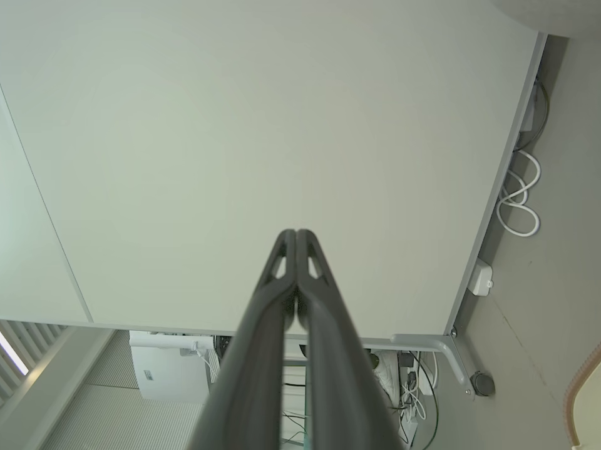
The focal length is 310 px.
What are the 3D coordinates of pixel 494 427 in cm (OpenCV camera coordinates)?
(53.6, 56.2, 82.2)

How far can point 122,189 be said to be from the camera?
0.77 metres

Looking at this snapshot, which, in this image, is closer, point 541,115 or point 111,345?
point 541,115

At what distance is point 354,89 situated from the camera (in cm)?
63.8

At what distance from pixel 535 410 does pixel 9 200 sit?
141.3 centimetres

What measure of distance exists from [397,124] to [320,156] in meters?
0.18

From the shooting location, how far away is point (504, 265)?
0.81 m

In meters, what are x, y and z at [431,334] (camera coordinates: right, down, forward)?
(0.424, 0.357, 0.997)

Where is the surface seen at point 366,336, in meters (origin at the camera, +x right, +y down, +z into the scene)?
(0.216, 0.369, 1.010)

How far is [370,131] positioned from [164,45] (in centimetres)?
46.3

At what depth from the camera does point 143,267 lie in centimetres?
89.9

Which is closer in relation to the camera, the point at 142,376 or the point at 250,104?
the point at 250,104

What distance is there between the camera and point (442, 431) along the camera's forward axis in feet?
3.80

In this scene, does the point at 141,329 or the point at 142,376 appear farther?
the point at 142,376

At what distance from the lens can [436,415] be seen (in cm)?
120.8

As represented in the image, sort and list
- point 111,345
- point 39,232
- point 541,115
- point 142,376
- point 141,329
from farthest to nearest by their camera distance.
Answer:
point 111,345
point 142,376
point 141,329
point 39,232
point 541,115

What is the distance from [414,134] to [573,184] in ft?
1.07

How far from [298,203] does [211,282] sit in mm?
375

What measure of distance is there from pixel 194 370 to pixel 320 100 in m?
1.11

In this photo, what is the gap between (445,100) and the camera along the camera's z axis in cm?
64.2

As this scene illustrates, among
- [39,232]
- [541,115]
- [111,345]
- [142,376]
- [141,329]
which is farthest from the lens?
[111,345]

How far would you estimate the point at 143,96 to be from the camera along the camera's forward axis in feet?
2.15

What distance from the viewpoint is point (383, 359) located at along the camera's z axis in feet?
5.79
